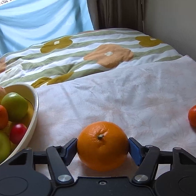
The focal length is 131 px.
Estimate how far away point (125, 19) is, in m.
1.12
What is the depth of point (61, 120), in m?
0.20
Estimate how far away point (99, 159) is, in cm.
12.0
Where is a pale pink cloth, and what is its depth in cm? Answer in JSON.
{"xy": [140, 98], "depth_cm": 22.5}
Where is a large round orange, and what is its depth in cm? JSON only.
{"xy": [103, 145], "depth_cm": 12.1}
